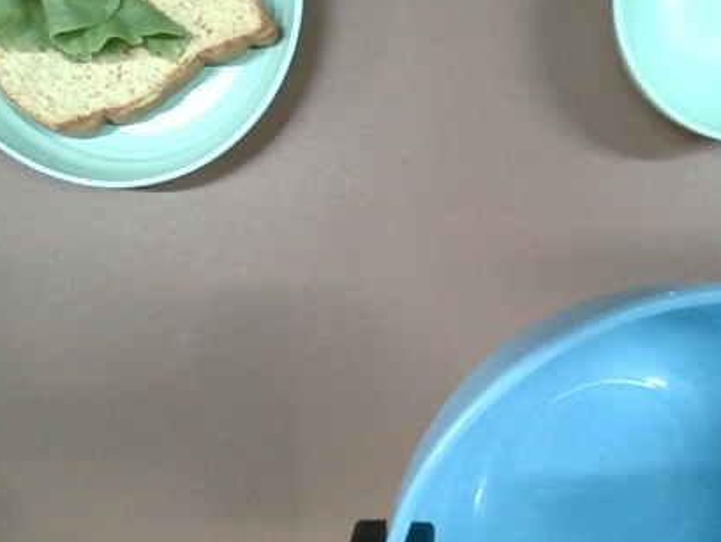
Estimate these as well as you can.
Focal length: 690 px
- less depth (pixel <145, 286> vs the blue bowl near <714, 495>): The blue bowl near <714, 495>
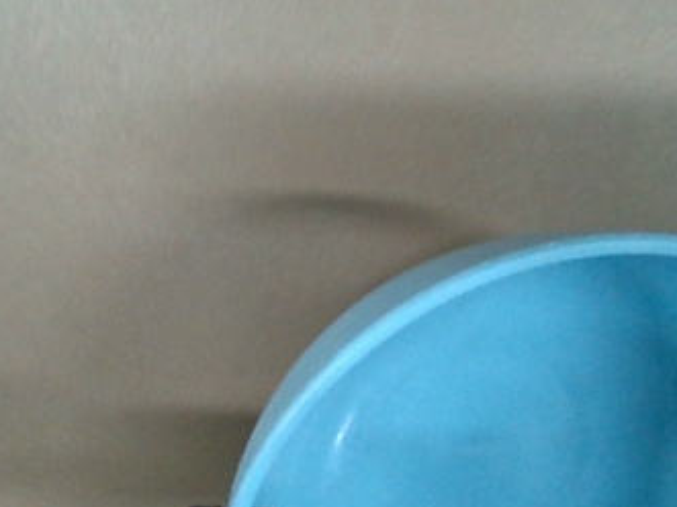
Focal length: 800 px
- less depth (pixel <156, 473> vs pixel <330, 501>): Pixel <330, 501>
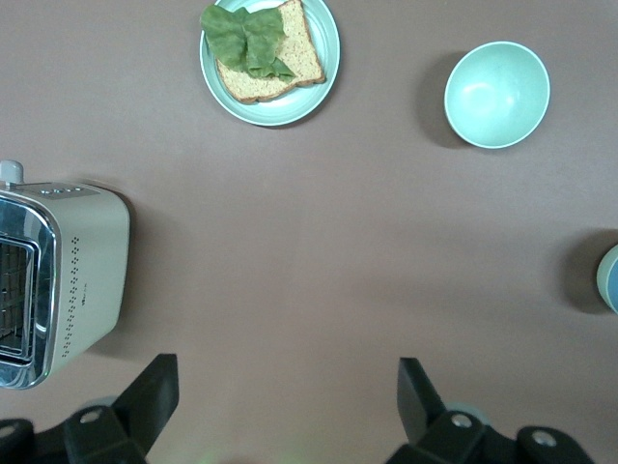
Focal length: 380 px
- less depth (the green bowl near <495, 94> vs pixel <62, 393>): The green bowl near <495, 94>
